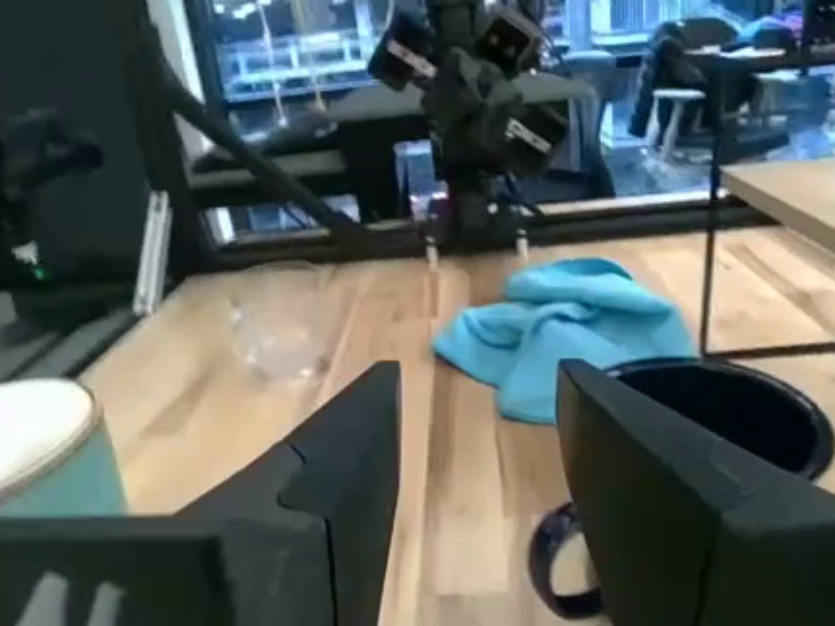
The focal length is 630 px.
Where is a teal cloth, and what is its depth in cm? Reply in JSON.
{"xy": [580, 314], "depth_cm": 51.5}
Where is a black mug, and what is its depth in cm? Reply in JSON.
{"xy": [739, 402], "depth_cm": 29.1}
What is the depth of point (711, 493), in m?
0.06
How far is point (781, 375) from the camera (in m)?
0.45
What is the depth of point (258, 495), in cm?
6.0
